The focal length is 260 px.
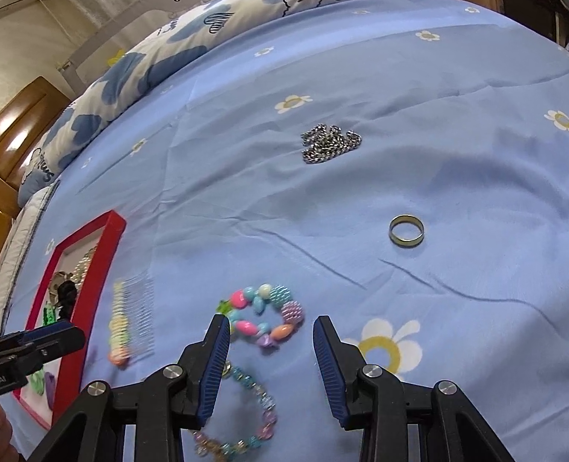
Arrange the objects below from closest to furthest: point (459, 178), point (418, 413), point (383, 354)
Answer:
point (418, 413)
point (383, 354)
point (459, 178)

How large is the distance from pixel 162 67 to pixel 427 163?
84.8 cm

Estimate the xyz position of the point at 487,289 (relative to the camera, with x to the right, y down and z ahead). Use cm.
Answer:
(11.0, 2.8, 10.9)

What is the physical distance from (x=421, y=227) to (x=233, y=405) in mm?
159

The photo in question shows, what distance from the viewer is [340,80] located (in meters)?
0.301

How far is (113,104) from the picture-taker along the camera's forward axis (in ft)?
2.315

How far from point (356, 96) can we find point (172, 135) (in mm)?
296

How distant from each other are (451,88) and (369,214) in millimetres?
207

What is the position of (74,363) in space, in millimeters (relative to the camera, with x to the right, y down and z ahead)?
(-213, 130, 178)

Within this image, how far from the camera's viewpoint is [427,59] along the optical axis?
0.893 ft

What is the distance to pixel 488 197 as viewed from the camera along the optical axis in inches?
5.52

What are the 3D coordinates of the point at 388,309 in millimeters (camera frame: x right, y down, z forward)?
(57, 41, 130)

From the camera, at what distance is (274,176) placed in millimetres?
238

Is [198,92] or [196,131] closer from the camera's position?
[196,131]

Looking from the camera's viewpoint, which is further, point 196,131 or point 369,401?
point 196,131

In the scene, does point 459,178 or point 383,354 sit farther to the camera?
point 459,178

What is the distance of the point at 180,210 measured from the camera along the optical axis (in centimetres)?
26.5

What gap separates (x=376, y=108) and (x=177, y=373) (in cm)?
27.8

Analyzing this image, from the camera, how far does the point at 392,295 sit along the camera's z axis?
134 mm

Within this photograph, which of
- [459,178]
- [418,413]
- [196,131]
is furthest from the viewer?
[196,131]

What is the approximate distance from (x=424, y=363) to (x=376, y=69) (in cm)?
34.4

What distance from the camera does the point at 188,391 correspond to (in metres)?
0.067

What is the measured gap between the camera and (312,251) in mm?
174
